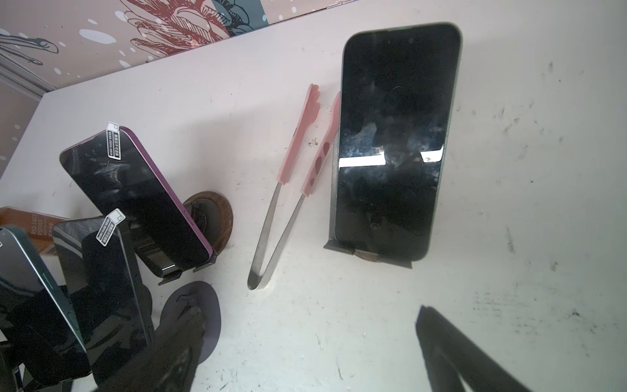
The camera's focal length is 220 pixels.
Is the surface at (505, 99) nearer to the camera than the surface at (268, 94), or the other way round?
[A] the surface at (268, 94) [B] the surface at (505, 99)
[B] the surface at (505, 99)
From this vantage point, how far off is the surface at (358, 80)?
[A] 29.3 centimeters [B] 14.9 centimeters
[B] 14.9 centimeters
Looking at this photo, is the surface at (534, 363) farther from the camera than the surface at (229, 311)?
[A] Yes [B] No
[B] No
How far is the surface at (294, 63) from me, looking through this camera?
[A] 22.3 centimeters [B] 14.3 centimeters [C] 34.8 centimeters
[C] 34.8 centimeters
